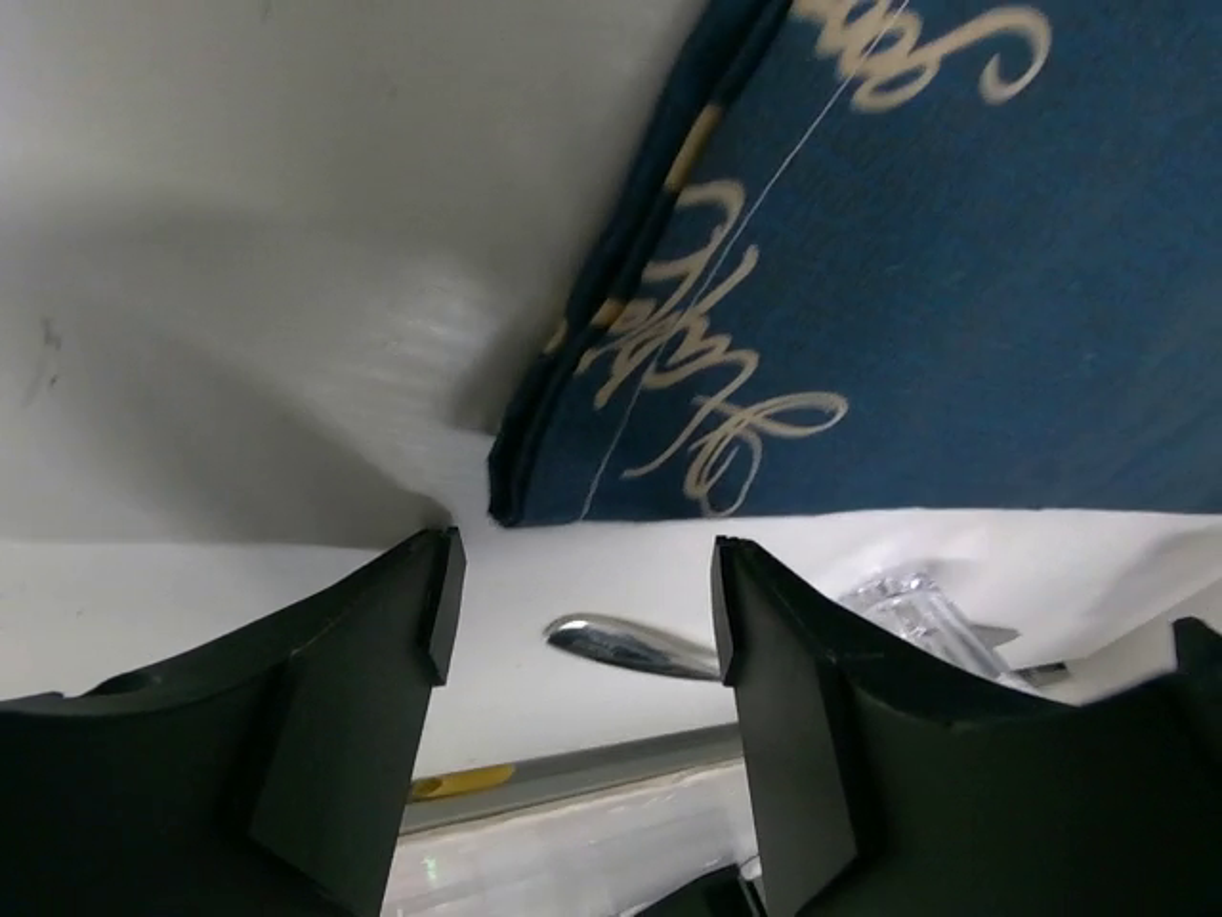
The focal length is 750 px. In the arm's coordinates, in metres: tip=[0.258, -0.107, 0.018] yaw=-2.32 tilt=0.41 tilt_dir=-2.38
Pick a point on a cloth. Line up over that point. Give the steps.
Cloth: pixel (919, 272)
Where the gripper would land: (563, 513)
Error right in the image ≈ 0.068 m
Error up in the image ≈ 0.044 m
Image right, in the arm's axes = (cos(yaw), sin(yaw)) = (cos(-2.32), sin(-2.32)) = (-0.681, -0.732)
Image up, in the arm's axes = (-sin(yaw), cos(yaw)) = (0.732, -0.681)
Move = error right × image right + error up × image up = 0.068 × (-0.681, -0.732) + 0.044 × (0.732, -0.681) = (-0.014, -0.080) m
Goal = tip + move = (0.258, -0.107) + (-0.014, -0.080) = (0.244, -0.187) m
Length of the move = √((-0.014)² + (-0.080)²) = 0.081 m
Lined up to begin with (within 0.02 m)? 0.081 ≥ 0.02, so no
